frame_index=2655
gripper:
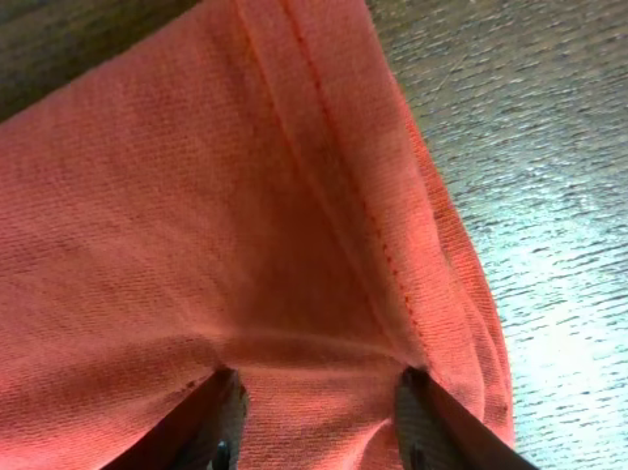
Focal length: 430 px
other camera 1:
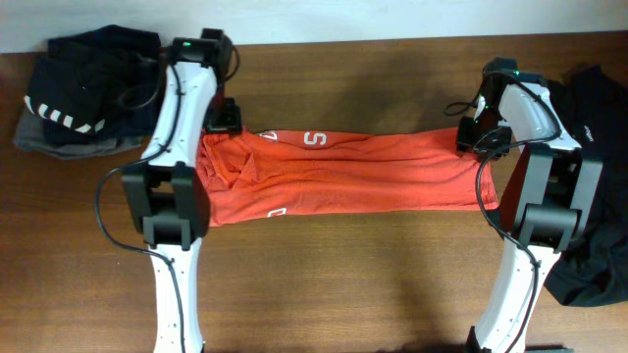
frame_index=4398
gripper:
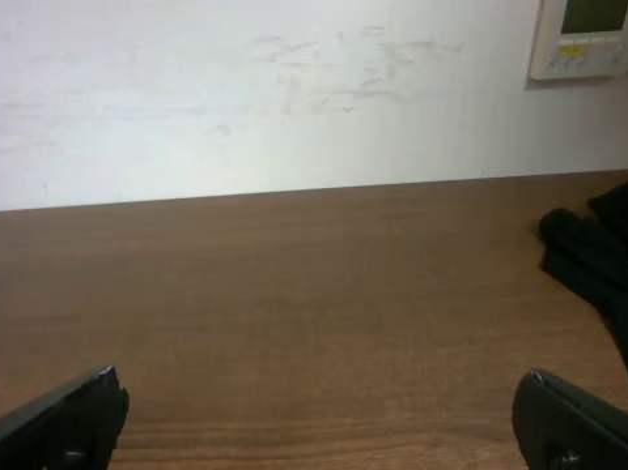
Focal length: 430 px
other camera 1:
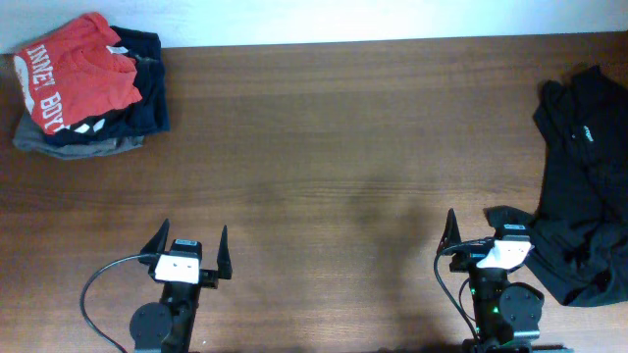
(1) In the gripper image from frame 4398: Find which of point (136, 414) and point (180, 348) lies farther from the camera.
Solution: Point (180, 348)
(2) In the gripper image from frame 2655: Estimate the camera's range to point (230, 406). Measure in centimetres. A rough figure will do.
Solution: Around 9 cm
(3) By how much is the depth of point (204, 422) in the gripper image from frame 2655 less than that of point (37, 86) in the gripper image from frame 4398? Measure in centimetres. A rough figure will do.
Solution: 47 cm
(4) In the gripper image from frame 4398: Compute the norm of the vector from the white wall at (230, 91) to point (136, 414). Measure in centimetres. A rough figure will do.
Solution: Around 41 cm
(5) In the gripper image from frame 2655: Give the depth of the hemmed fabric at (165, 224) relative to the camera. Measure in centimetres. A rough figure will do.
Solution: Around 8 cm
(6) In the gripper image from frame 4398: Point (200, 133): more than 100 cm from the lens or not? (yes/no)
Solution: No
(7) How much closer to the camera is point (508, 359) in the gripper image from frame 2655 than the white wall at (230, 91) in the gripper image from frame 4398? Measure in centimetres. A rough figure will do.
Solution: 47 cm
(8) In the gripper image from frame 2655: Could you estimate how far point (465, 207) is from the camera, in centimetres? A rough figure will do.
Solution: Around 8 cm
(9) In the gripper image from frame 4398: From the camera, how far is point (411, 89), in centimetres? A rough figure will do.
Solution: Around 57 cm
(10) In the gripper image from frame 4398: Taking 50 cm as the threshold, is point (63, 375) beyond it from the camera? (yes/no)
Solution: No
